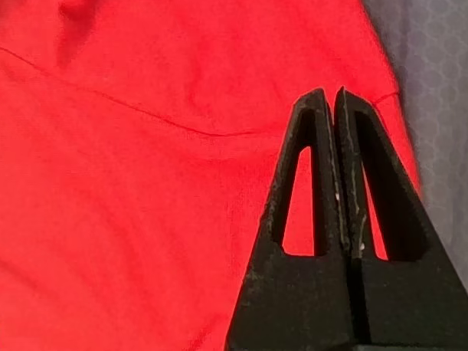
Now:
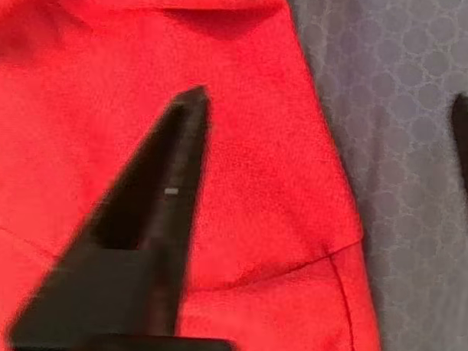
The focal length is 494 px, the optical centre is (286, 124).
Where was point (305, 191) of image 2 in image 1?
[353, 61]
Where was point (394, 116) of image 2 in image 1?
[416, 1]
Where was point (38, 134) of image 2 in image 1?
[159, 36]
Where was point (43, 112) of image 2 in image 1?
[162, 20]
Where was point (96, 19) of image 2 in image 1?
out of view
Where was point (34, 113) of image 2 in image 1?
[155, 21]
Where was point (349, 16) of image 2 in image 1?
out of view
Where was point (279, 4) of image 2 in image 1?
out of view
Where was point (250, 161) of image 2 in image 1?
[312, 40]
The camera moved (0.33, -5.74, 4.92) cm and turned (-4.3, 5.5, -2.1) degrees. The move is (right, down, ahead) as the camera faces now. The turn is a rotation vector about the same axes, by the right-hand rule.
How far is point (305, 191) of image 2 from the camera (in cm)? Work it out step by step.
Same point in image 1: (353, 61)
Lens distortion: small
Corrected for the turn = (353, 61) rotated by (4.3, -5.5, 2.1) degrees = (309, 25)
Shift in y = 25 − 191 = -166 px
Pixels from centre = 25 − 124 = -99 px
Depth = (focal length × move down − pixels from centre × move ahead) / shift = (494 × (-5.74) − (-99) × 4.92) / (-166) = (-2835.56 − (-487.08)) / (-166) = -2348.48 / (-166) = 14.1 cm
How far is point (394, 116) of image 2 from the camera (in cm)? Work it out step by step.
Same point in image 1: (416, 1)
Lens distortion: small
Corrected for the turn = (416, 1) rotated by (4.3, -5.5, 2.1) degrees = (374, -32)
Shift in y = -32 − 116 = -148 px
Pixels from centre = -32 − 124 = -156 px
Depth = (focal length × move down − pixels from centre × move ahead) / shift = (494 × (-5.74) − (-156) × 4.92) / (-148) = (-2835.56 − (-767.52)) / (-148) = -2068.04 / (-148) = 14.0 cm
